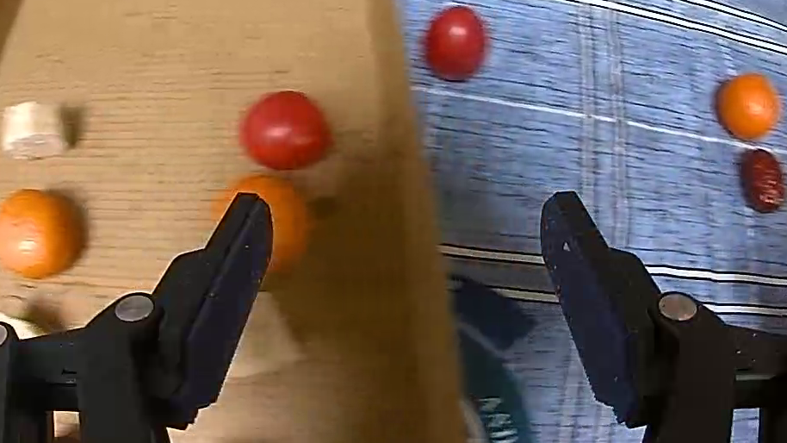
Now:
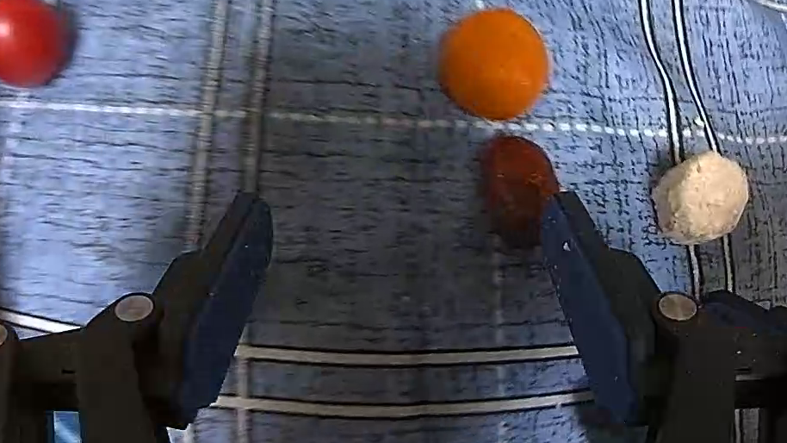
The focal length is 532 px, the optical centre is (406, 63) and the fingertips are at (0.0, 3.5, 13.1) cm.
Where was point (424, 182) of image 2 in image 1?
[712, 173]
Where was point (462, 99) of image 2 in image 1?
[732, 127]
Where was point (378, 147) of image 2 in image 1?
[686, 149]
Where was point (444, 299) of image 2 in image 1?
[726, 242]
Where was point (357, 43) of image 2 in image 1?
[670, 86]
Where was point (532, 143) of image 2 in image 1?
[769, 155]
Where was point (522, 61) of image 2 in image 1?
[767, 108]
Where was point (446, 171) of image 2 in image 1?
[722, 168]
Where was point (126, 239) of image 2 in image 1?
[541, 192]
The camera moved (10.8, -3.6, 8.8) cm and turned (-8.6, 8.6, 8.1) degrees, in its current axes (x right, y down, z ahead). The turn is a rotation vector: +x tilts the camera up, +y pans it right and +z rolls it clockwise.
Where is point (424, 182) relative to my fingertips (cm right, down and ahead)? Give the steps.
Same point in image 1: (712, 173)
Lens distortion: too large to triangulate
Depth by eye ≈ 15.2 cm
Right of the camera = (x - centre x) · depth / focal length = (424 - 406) · 15.2 / 532 = 0.5 cm
Down from the camera = (y - centre y) · depth / focal length = (182 - 63) · 15.2 / 532 = 3.4 cm
Offset = (right, down, depth) - fingertips = (0.5, 3.4, 15.2) - (0.0, 3.5, 13.1) = (0.5, -0.1, 2.1) cm
Would closing now pinch that exact spot? no
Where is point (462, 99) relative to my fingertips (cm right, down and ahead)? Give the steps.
Same point in image 1: (732, 127)
Lens distortion: too large to triangulate
Depth by eye ≈ 15.3 cm
Right of the camera = (x - centre x) · depth / focal length = (462 - 406) · 15.3 / 532 = 1.6 cm
Down from the camera = (y - centre y) · depth / focal length = (99 - 63) · 15.3 / 532 = 1.0 cm
Offset = (right, down, depth) - fingertips = (1.6, 1.0, 15.3) - (0.0, 3.5, 13.1) = (1.6, -2.5, 2.2) cm
Would closing now pinch that exact spot? no
